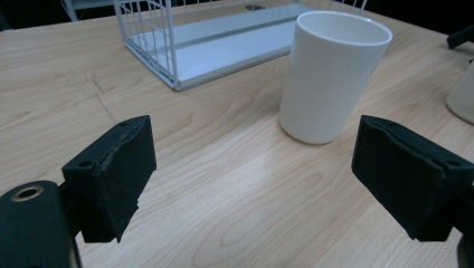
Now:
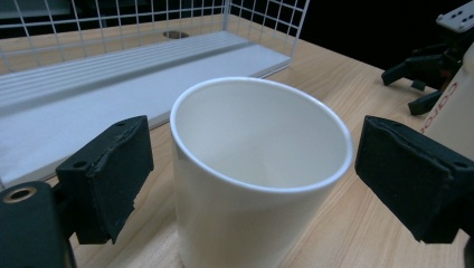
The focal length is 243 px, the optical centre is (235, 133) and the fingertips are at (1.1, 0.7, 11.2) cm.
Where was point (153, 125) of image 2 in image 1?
[253, 63]
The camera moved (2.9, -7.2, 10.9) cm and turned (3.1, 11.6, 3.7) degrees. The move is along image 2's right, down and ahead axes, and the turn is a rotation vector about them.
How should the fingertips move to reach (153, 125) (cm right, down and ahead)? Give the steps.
In image 1: (253, 63)
Lens distortion: small
Without the rotation = (253, 63) rotated by (-3.1, -11.6, -3.7) degrees = (200, 77)
Parallax in y = 77 − 125 = -48 px
Pixels from centre = 77 − 133 = -56 px
Depth = (focal length × move down − pixels from centre × move ahead) / parallax = (243 × (-7.2) − (-56) × 10.9) / (-48) = (-1749.6 − (-610.4)) / (-48) = -1139.2 / (-48) = 23.7 cm
Right of the camera = (x − centre x) × depth / focal length = (153 − 235) × 23.7 / 243 = -8.0 cm
Down from the camera = (y − centre y) × depth / focal length = (125 − 133) × 23.7 / 243 = -0.8 cm
Offset = (right, down, depth) − fingertips = (-8.0, -0.8, 23.7) − (1.1, 0.7, 11.2) = (-9.1, -1.5, 12.5) cm
Would closing now pinch that exact spot? no
